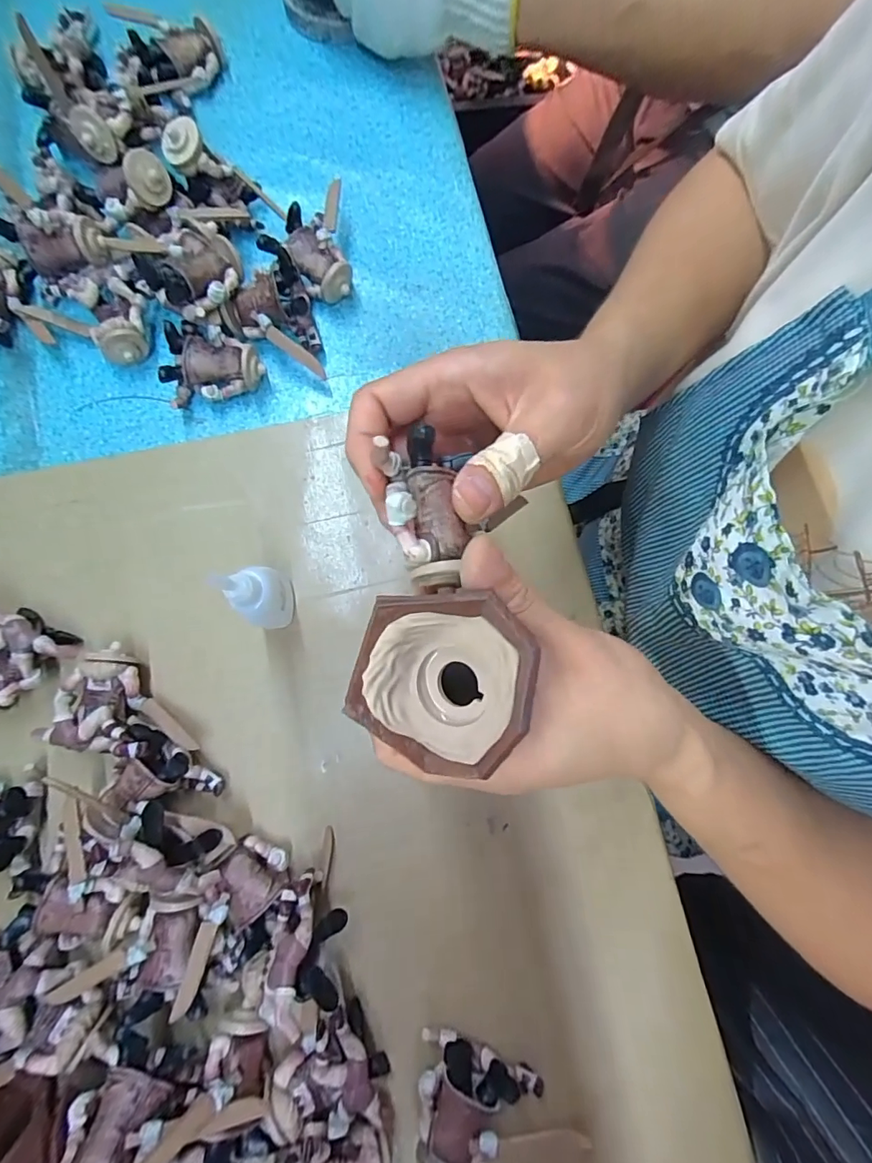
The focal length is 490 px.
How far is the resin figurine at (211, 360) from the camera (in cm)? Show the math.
Opposite edges: (157, 370), (265, 370)
True size ≈ 7.0 cm
Apparent size = 265 − 157 = 108 px
Distance from the camera = focal length × true size / apparent size = 490 × 7.0 / 108 = 31.8 cm
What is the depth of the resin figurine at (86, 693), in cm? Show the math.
Opposite edges: (116, 642), (116, 756)
True size ≈ 6.4 cm
Apparent size = 756 − 642 = 114 px
Distance from the camera = focal length × true size / apparent size = 490 × 6.4 / 114 = 27.5 cm
